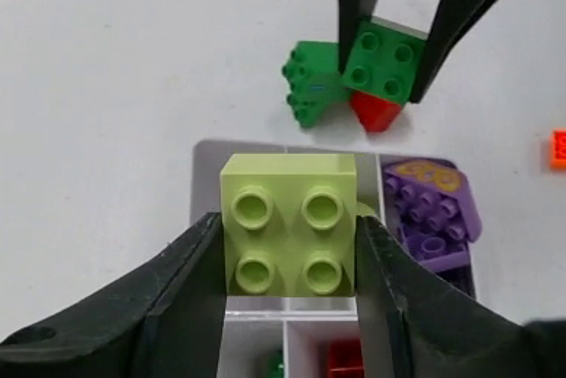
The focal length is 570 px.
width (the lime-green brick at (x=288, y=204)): 0.03 m
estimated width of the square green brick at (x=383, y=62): 0.03 m
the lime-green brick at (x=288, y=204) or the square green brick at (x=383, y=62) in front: the lime-green brick
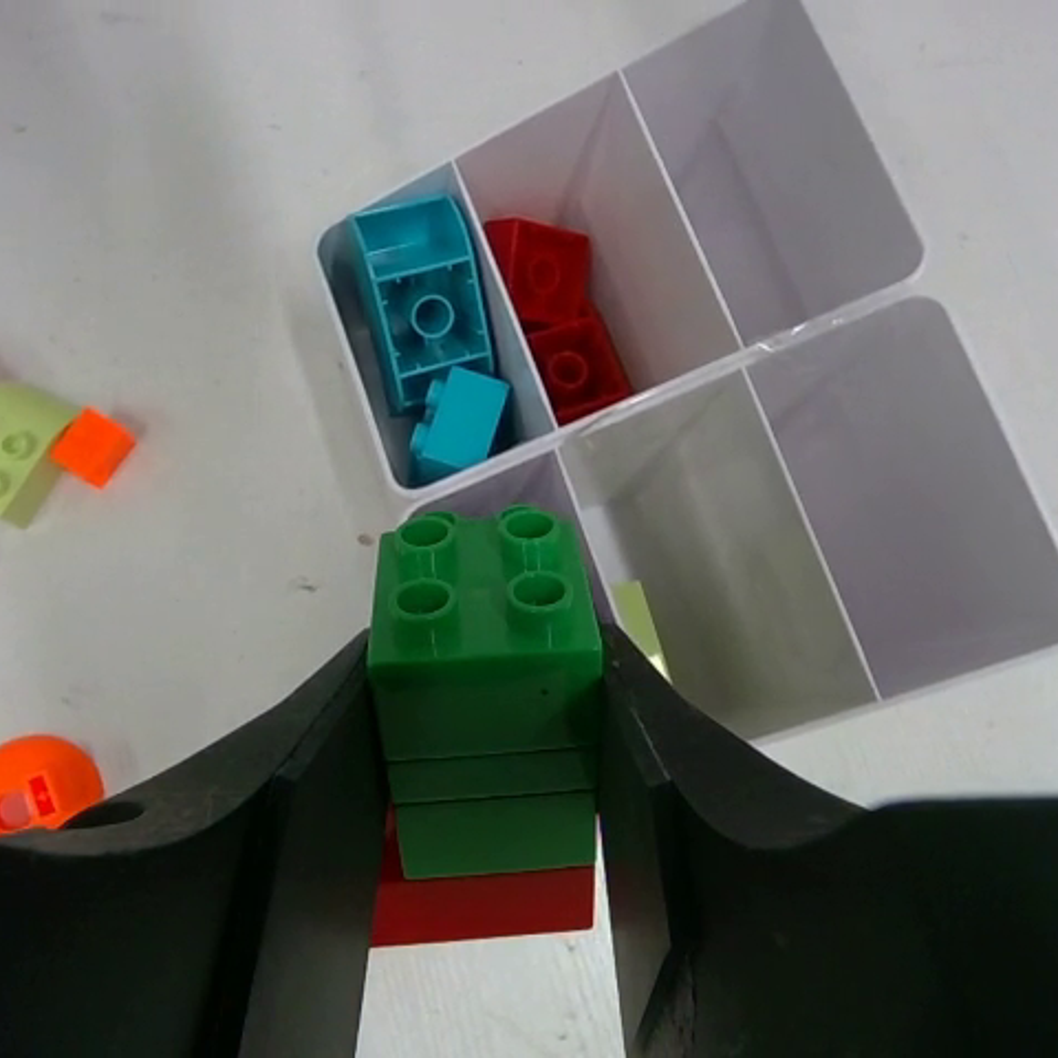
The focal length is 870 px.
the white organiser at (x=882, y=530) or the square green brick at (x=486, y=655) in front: the square green brick
